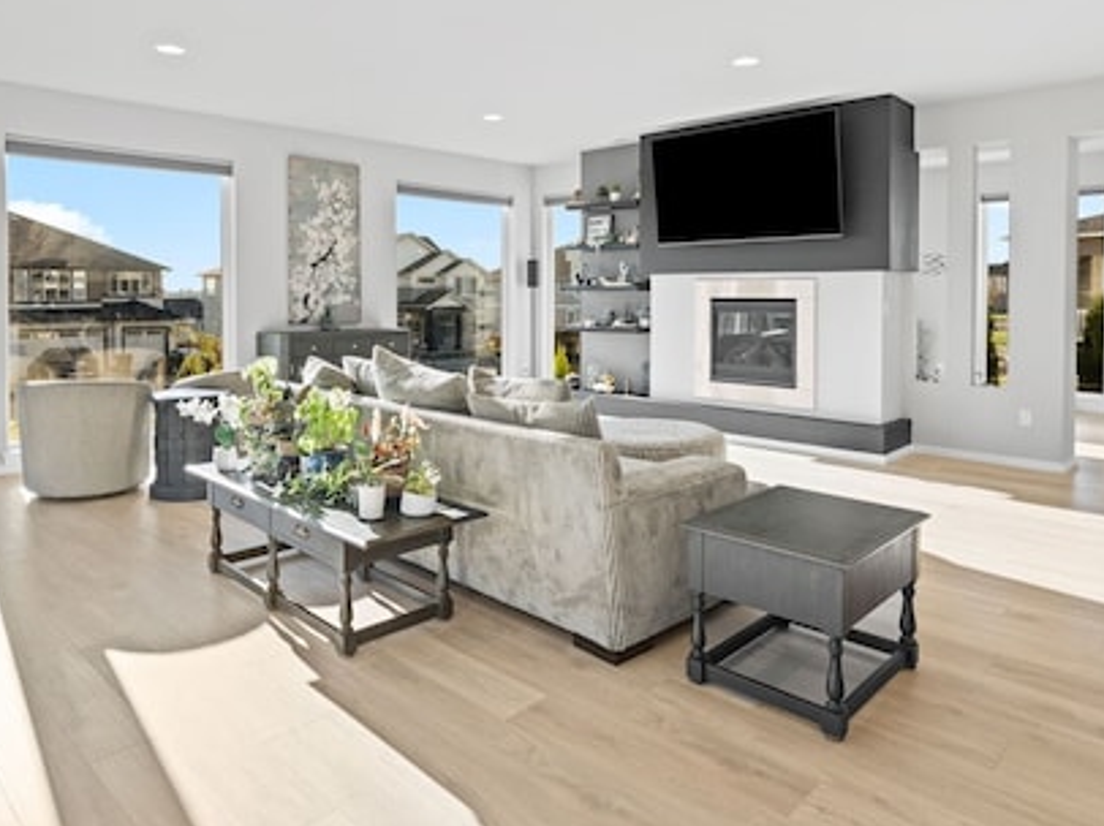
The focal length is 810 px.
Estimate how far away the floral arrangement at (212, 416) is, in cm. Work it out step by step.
Opposite edges: (179, 413), (244, 413)
Real size ~ 28.4 cm
Apparent size = 244 - 179 = 65 px
Depth = focal length * real size / apparent size = 810 * 28.4 / 65 = 353.9 cm
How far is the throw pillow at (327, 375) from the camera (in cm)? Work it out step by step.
Opposite edges: (300, 374), (352, 381)
Real size ~ 26.3 cm
Apparent size = sqrt((352 - 300)**2 + (381 - 374)**2) = 52 px
Depth = focal length * real size / apparent size = 810 * 26.3 / 52 = 409.7 cm
